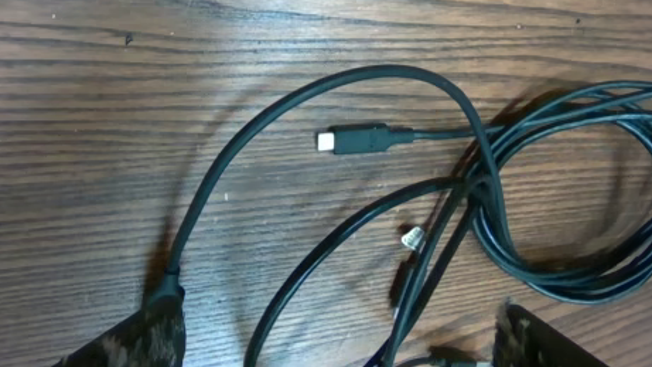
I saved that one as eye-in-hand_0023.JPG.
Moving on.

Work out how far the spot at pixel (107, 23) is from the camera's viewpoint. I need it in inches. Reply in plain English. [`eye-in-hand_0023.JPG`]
6.3 inches.

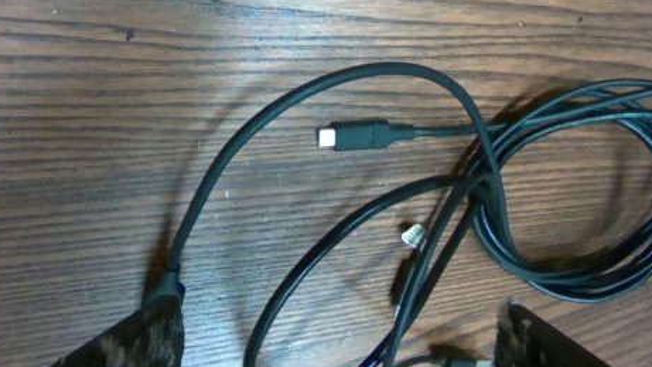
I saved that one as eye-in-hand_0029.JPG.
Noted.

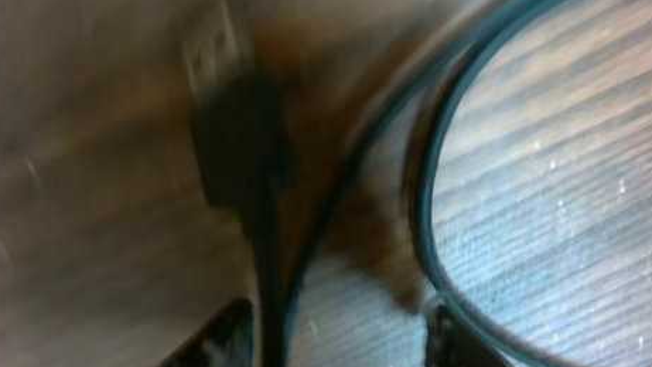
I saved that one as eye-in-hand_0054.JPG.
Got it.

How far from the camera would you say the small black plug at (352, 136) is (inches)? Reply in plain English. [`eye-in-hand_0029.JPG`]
It's about 7.4 inches away.

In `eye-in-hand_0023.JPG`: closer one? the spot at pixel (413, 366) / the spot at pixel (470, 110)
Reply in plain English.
The spot at pixel (470, 110) is the nearer one.

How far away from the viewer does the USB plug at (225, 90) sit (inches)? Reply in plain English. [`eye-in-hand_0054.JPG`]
Roughly 3.2 inches.

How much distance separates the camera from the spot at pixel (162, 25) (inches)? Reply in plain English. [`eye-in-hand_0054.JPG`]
I'd say 3.1 inches.

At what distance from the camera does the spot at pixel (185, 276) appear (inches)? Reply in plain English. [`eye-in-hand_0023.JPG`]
7.6 inches or so.

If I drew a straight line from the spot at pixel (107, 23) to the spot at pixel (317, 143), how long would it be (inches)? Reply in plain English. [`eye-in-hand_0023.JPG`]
Close to 3.5 inches.

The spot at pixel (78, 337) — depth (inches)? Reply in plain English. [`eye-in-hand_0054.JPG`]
I'd say 4.1 inches.

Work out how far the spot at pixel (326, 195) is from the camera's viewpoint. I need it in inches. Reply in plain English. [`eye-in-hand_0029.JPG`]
Estimated at 7.9 inches.

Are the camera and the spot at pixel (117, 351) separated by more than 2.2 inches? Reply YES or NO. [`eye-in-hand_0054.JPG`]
YES

